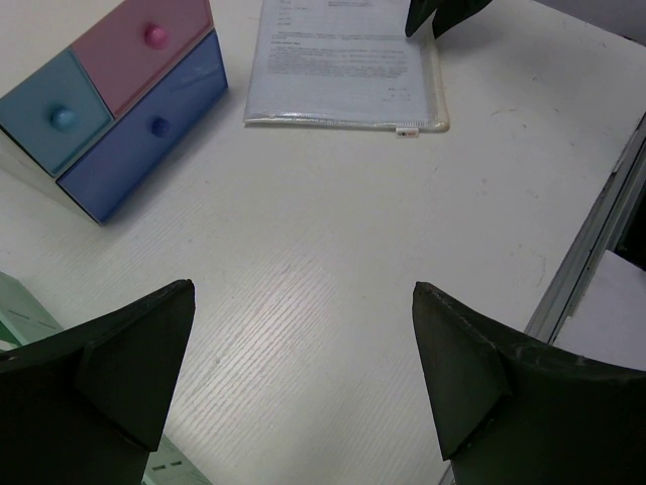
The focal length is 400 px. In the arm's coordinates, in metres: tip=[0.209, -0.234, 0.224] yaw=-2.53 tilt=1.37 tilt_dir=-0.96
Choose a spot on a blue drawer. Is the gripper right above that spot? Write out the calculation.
Blue drawer: at (104, 177)
Going straight down, the gripper lands at: (304, 383)
Offset right in the image ≈ -0.194 m
Offset up in the image ≈ 0.176 m
Image right, in the arm's axes = (cos(yaw), sin(yaw)) = (cos(-2.53), sin(-2.53)) = (-0.819, -0.574)
Image up, in the arm's axes = (-sin(yaw), cos(yaw)) = (0.574, -0.819)
Move = offset right × image right + offset up × image up = -0.194 × (-0.819, -0.574) + 0.176 × (0.574, -0.819) = (0.260, -0.033) m
Target = tip + move = (0.209, -0.234) + (0.260, -0.033) = (0.469, -0.267) m
Distance to move = √(0.260² + (-0.033)²) = 0.262 m
Lined up (within 0.02 m)? 0.262 ≥ 0.02, so no
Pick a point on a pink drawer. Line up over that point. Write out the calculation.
Pink drawer: at (144, 35)
Going straight down, the gripper lands at: (304, 383)
Offset right in the image ≈ -0.144 m
Offset up in the image ≈ 0.266 m
Image right, in the arm's axes = (cos(yaw), sin(yaw)) = (cos(-2.53), sin(-2.53)) = (-0.819, -0.574)
Image up, in the arm's axes = (-sin(yaw), cos(yaw)) = (0.574, -0.819)
Move = offset right × image right + offset up × image up = -0.144 × (-0.819, -0.574) + 0.266 × (0.574, -0.819) = (0.271, -0.135) m
Target = tip + move = (0.209, -0.234) + (0.271, -0.135) = (0.480, -0.369) m
Distance to move = √(0.271² + (-0.135)²) = 0.303 m
Lined up before the move (within 0.02 m)? 0.303 ≥ 0.02, so no
